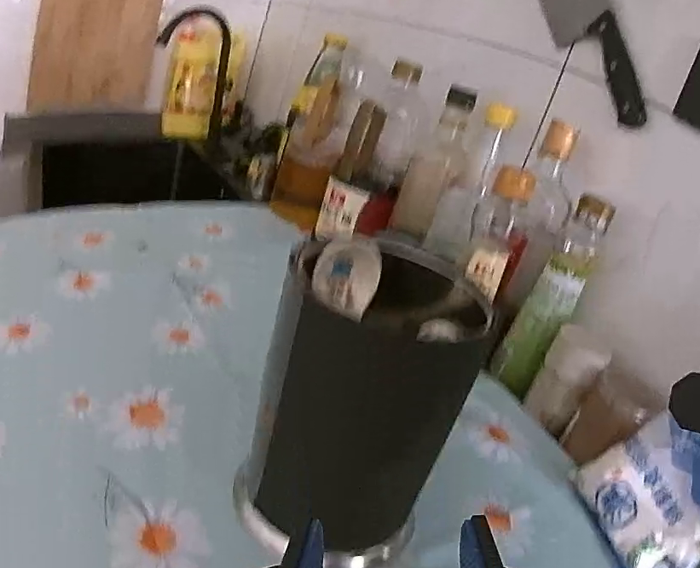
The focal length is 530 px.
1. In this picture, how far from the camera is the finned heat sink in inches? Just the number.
No finned heat sink visible.
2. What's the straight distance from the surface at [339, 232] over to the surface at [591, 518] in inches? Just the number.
17
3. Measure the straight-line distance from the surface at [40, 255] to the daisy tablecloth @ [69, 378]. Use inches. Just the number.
9
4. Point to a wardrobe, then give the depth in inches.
Not visible.
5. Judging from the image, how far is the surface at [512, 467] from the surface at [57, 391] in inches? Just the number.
14
